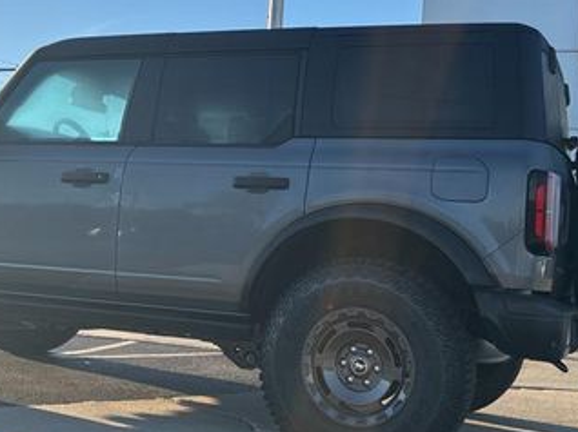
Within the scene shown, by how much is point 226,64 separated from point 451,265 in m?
1.67

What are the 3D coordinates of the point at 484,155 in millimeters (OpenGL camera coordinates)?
(918, 287, -4324)

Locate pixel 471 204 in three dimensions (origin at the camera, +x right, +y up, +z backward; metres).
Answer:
(0.85, 0.06, -4.29)

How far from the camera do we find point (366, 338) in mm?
4470

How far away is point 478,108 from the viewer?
4.51 m

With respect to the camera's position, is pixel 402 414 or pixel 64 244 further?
pixel 64 244

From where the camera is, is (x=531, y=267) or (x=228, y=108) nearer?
(x=531, y=267)

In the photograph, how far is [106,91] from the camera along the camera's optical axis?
17.5ft

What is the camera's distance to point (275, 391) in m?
4.53

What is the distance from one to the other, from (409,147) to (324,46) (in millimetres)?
795

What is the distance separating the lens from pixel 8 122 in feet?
18.2

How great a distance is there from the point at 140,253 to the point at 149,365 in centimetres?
287

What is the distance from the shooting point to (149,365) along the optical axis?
24.8 ft

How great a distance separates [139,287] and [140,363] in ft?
9.30

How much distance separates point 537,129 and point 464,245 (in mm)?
667

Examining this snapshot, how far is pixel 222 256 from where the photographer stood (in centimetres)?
472

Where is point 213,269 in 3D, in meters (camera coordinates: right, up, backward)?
(-0.39, -0.28, -4.75)

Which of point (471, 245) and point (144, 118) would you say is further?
point (144, 118)

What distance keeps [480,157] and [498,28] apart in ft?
2.39

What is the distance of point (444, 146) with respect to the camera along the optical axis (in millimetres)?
4440

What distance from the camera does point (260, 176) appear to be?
15.2 feet
